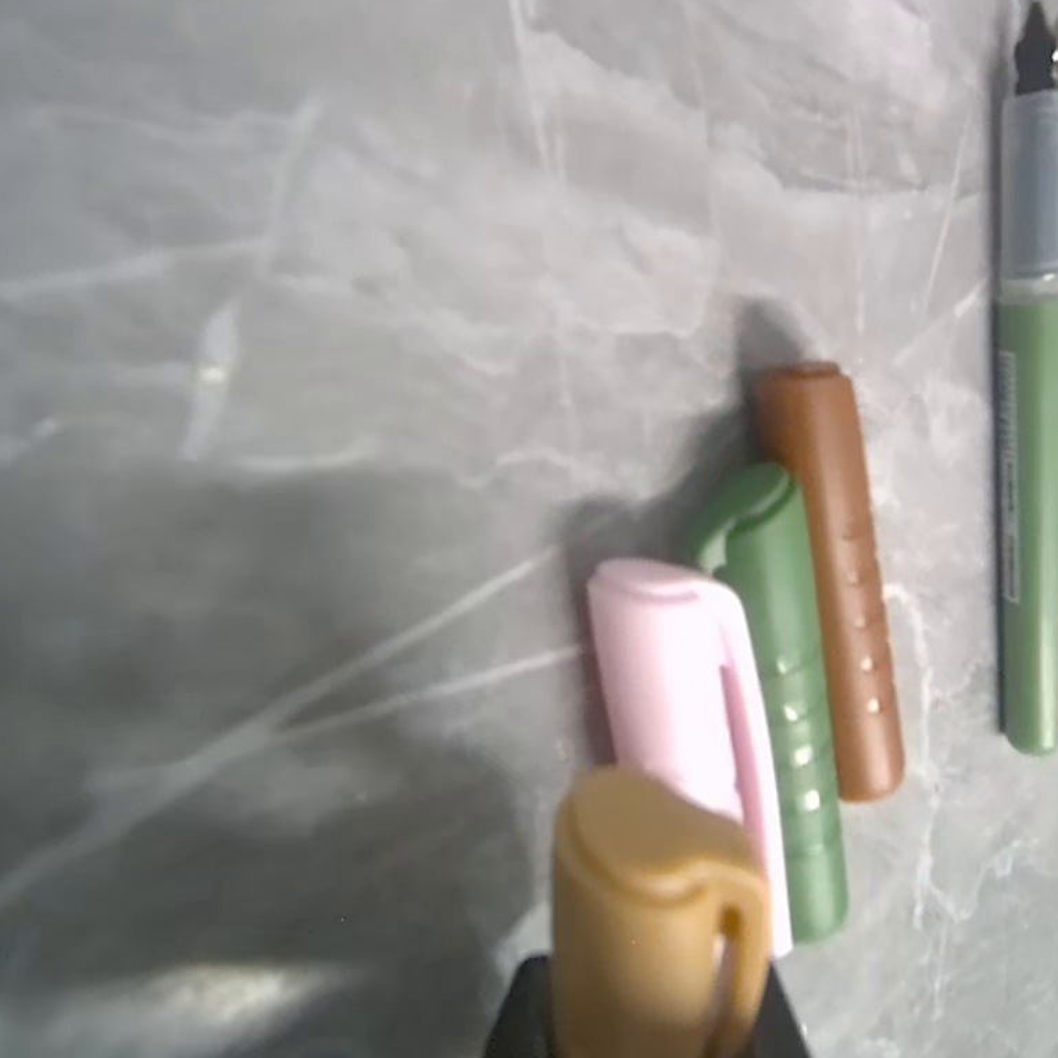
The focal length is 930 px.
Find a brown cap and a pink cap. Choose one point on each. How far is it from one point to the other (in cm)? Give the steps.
Brown cap: pixel (830, 574), depth ≈ 11.5 cm
Pink cap: pixel (675, 675), depth ≈ 9.7 cm
Difference across the image ≈ 2.1 cm
Depth difference = 11.5 - 9.7 = 1.8 cm
Distance = √(difference across the image² + depth difference²) = √(2.1² + 1.8²) = 2.8 cm
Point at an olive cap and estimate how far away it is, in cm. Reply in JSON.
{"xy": [782, 675], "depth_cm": 11.0}
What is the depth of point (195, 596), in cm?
7.4
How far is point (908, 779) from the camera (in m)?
0.157
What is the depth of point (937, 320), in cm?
14.8
